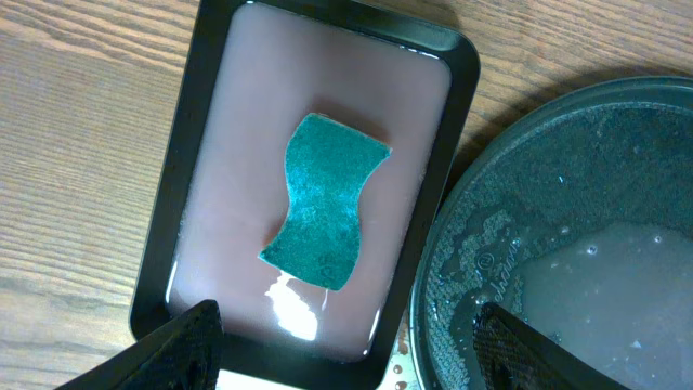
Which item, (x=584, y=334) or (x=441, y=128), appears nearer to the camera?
(x=441, y=128)

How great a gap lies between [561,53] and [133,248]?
1.225 ft

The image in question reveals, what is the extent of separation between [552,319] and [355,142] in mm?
225

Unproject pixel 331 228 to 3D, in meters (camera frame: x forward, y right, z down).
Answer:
(0.259, -0.012, 0.024)

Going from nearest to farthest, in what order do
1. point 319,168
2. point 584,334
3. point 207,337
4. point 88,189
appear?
point 207,337 < point 319,168 < point 88,189 < point 584,334

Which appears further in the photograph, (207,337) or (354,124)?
(354,124)

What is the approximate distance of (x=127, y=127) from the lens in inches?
10.57

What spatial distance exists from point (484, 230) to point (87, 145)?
0.320 metres

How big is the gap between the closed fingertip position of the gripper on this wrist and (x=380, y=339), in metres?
0.209

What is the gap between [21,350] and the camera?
286mm

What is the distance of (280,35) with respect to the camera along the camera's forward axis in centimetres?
26.1

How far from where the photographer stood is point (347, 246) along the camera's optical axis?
26.2 cm

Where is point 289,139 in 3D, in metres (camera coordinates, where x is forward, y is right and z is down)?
(0.271, -0.045, -0.044)

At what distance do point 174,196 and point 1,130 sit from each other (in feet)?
0.485

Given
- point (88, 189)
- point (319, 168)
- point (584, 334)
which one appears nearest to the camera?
point (319, 168)

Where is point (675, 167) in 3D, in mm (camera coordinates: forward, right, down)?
(284, 266, -23)

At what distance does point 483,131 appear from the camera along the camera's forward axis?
0.280m

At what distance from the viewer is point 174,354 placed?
0.073 meters

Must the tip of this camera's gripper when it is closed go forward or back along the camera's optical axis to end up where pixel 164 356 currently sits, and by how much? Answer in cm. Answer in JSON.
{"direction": "back", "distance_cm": 2.7}

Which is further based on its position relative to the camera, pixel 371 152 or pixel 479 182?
pixel 479 182

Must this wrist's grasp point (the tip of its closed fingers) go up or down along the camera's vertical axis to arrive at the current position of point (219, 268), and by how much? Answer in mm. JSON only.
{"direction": "down", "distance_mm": 24}

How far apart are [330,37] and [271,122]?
78mm

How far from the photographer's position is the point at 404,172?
277 mm

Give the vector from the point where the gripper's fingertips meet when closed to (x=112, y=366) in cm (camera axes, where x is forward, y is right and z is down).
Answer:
(-3.5, -4.0, -0.4)

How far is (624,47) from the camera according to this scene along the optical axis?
0.904 feet

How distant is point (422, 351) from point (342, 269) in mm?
105

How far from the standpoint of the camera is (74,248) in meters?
0.278
